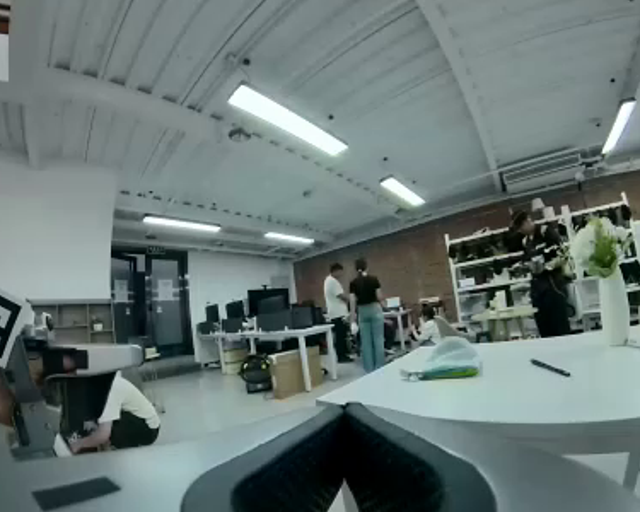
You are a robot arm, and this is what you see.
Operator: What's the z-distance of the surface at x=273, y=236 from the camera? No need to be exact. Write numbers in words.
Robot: Seventeen feet.
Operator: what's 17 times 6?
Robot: It's 102.
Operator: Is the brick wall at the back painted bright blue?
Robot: No, the brick wall is brown.
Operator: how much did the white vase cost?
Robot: Can't tell from the photo.
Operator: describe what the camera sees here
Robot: An open office or workshop with several people, desks with monitors, shelves along a wall, and a white table in front holding a few items, with dark gripper fingers at the bottom edge.
